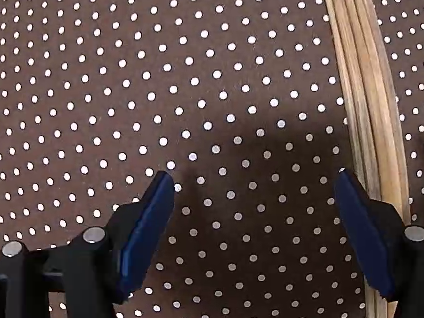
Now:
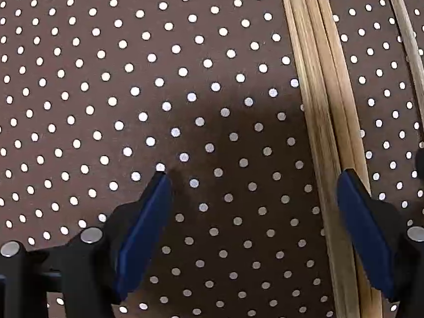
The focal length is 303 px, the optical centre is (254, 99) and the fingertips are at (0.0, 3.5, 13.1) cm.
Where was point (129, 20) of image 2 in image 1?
[169, 25]
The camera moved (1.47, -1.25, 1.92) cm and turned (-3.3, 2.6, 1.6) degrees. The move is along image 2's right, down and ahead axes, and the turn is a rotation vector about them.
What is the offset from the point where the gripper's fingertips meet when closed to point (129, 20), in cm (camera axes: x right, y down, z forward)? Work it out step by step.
Match in image 1: (169, 25)
Lens distortion: too large to triangulate
Depth by eye: about 12.9 cm
Right of the camera: about -5.8 cm
Down from the camera: about -3.7 cm
Offset = (right, down, depth) - fingertips = (-5.8, -3.7, 12.9) - (0.0, 3.5, 13.1) = (-5.8, -7.2, -0.2) cm
If I closed now, would that point be between the fingertips? no
